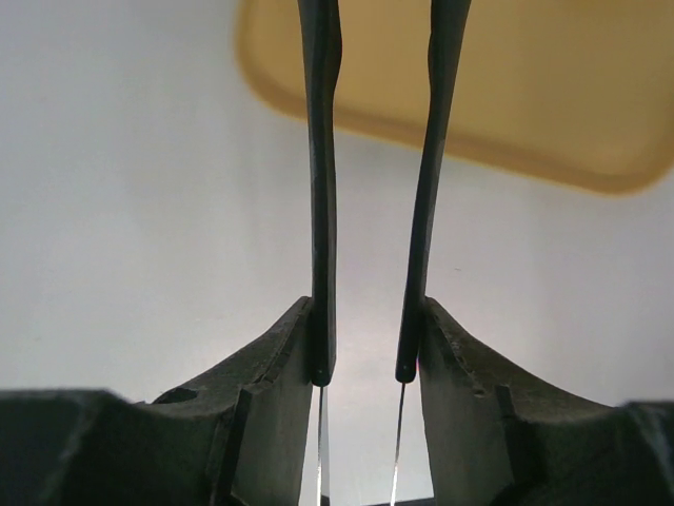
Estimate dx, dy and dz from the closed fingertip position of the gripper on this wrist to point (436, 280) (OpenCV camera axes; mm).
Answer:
(44, -2, 93)

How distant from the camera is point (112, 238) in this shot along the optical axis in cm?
25.2

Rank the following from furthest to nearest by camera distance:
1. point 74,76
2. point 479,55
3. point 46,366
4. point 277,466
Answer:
point 46,366 > point 74,76 > point 479,55 > point 277,466

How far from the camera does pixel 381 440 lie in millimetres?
266

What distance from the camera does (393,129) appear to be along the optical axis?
0.22m

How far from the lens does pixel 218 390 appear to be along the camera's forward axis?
7.6cm

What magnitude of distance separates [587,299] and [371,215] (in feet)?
0.41

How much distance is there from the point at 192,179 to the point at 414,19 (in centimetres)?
13.6

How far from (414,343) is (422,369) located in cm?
1.4

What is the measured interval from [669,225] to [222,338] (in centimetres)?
24.9

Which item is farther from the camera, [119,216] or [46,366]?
[46,366]

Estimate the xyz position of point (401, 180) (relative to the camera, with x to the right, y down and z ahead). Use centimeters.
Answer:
(3.4, -3.7, 23.2)

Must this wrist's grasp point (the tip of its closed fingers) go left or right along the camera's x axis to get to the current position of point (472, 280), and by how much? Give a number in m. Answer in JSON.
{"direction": "right", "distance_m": 0.063}

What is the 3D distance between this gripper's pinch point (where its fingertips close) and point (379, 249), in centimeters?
9.5

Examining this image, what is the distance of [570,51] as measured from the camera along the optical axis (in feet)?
0.69

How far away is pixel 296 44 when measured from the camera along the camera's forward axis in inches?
8.65

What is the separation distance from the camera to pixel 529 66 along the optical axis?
0.21 metres

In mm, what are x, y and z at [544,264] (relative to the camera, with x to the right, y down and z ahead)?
(112, 6, 235)

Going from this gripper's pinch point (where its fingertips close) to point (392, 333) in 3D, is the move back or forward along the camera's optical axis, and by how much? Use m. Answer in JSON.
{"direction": "forward", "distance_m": 0.102}

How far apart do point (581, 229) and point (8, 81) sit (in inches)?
11.85

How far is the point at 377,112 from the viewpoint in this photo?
22.3 cm

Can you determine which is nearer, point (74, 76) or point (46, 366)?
point (74, 76)

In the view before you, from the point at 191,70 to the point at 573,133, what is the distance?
0.19m

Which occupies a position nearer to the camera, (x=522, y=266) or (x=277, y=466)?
(x=277, y=466)

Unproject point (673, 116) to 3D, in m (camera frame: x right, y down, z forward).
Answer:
(0.168, -0.068, 0.212)

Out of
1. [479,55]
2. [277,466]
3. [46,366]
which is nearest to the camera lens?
[277,466]

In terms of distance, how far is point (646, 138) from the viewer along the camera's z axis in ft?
0.71
